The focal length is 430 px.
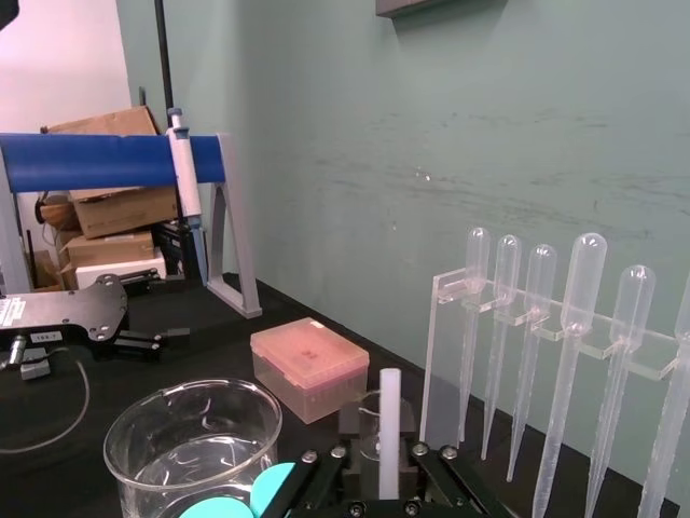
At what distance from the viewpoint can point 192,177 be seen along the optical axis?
575 millimetres

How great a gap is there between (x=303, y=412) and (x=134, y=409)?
7.74 inches

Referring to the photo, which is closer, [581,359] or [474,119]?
[581,359]

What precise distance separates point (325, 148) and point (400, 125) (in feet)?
0.843

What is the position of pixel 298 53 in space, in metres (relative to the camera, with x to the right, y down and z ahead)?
(-0.125, -0.521, 1.036)

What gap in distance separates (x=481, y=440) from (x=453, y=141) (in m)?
0.514

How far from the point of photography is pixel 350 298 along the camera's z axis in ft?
3.504

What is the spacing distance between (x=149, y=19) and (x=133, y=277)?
1.927 m

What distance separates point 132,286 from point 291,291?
0.897 metres

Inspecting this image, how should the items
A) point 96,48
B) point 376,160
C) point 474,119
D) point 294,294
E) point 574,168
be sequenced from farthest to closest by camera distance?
1. point 96,48
2. point 294,294
3. point 376,160
4. point 474,119
5. point 574,168

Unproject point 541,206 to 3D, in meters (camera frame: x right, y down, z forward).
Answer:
(0.292, -0.090, 0.640)

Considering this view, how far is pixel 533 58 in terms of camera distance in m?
0.606

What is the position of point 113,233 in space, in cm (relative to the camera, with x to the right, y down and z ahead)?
(-94.0, -12.9, 168.6)

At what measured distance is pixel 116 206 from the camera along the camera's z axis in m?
1.669

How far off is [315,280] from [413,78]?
0.596m

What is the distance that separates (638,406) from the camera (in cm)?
58.6

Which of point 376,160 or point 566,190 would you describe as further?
point 376,160

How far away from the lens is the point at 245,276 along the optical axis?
65.0cm

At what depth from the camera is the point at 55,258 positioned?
220.1 centimetres

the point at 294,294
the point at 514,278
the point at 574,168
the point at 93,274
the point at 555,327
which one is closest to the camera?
the point at 555,327

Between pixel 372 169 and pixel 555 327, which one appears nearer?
pixel 555 327

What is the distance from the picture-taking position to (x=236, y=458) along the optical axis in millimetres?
273

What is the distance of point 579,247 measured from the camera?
0.663 ft
